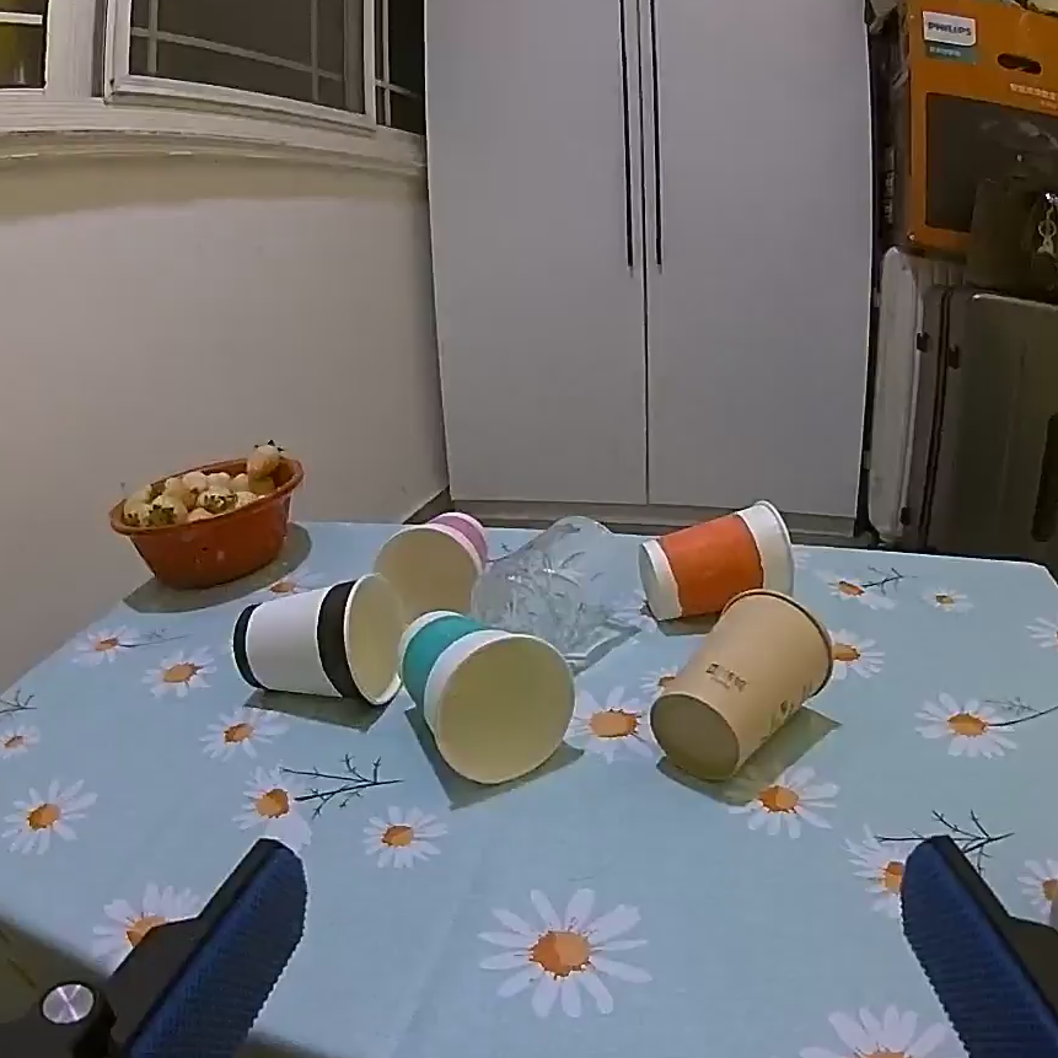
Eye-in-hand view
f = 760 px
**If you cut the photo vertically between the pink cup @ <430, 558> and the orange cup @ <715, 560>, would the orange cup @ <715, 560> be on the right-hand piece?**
yes

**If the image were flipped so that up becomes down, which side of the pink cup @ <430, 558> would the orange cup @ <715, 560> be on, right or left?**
right

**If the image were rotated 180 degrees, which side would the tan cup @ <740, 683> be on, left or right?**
left

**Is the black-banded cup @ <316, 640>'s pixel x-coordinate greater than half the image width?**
no

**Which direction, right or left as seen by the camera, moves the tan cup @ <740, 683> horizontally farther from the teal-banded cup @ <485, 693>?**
right

